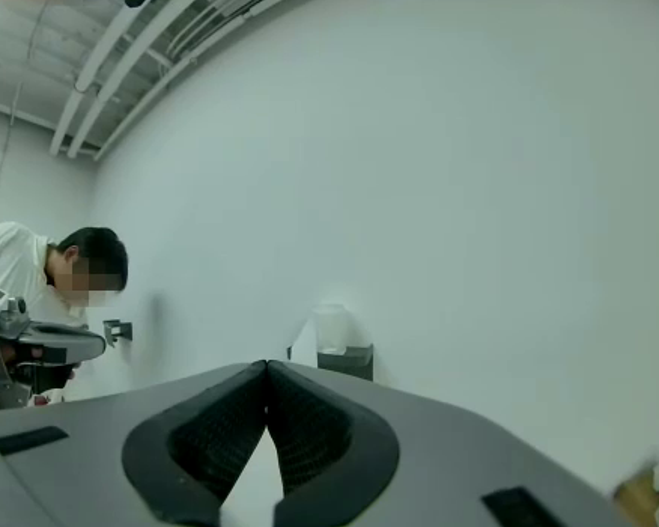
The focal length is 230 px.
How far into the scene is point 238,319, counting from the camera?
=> 61.8 centimetres
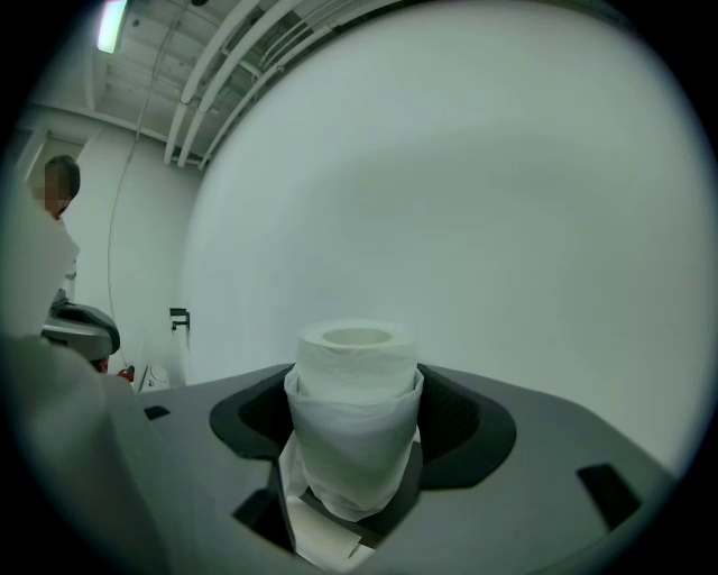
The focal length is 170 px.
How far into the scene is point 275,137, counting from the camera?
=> 32.2 centimetres
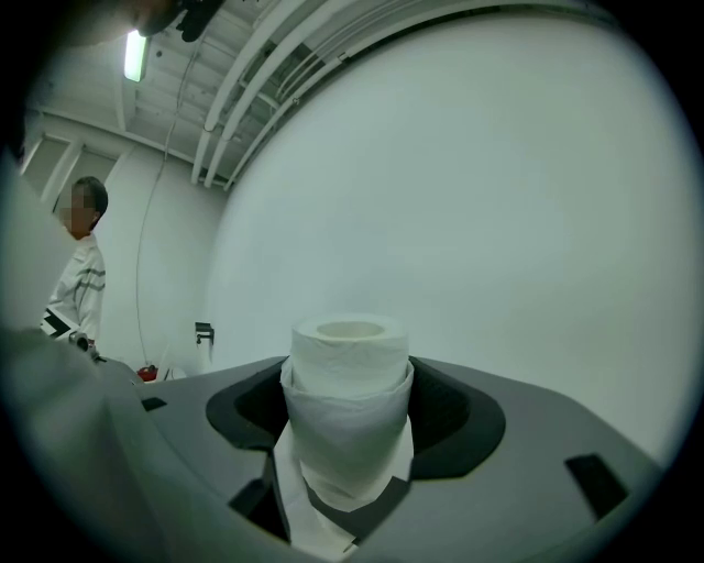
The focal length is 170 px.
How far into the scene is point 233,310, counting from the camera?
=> 53.6 centimetres
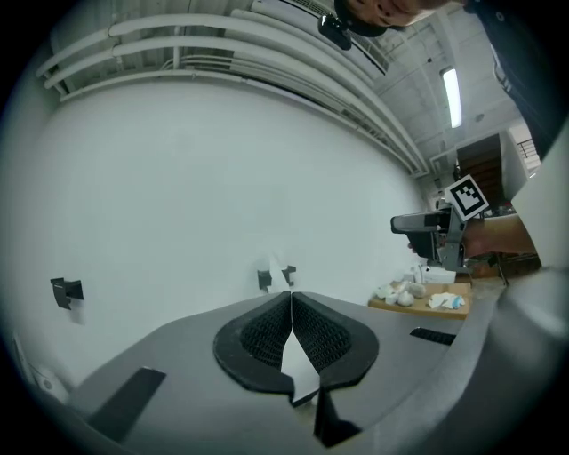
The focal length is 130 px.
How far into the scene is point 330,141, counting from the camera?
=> 113.8 centimetres
